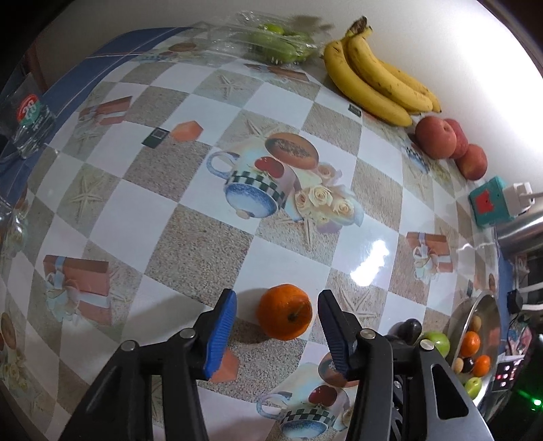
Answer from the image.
- When the wrist drifts left in the image from above the green fruit at (434, 336), is it going toward or away from the orange at (285, 311)?
- toward
- If a sheet slid horizontally across the camera's lens and covered the green fruit at (434, 336) before the orange at (285, 311), which side did it come in from, right or left?
- right
